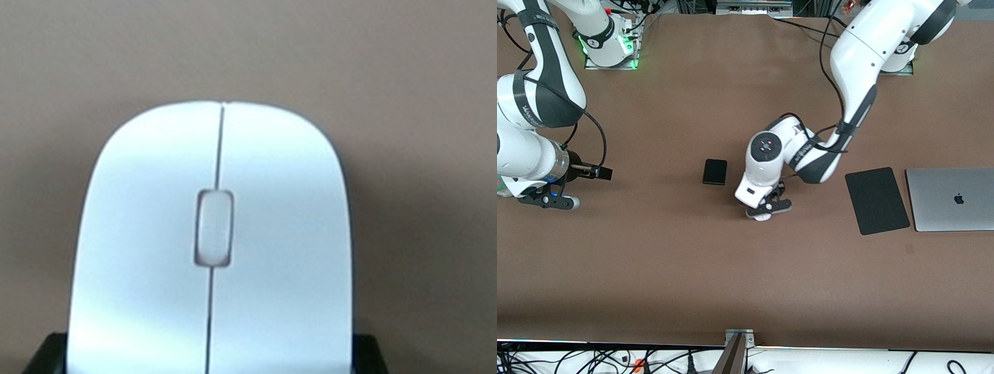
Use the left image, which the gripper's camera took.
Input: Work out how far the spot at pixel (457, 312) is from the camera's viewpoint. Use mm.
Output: 183 millimeters
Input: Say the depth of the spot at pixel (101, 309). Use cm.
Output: 14.1 centimeters
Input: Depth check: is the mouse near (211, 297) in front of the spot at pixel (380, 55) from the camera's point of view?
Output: Yes
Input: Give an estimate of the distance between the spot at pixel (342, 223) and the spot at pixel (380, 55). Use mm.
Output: 51 millimeters
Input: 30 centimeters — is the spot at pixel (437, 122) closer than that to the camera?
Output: Yes
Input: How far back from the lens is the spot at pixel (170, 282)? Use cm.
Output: 14.1 centimeters
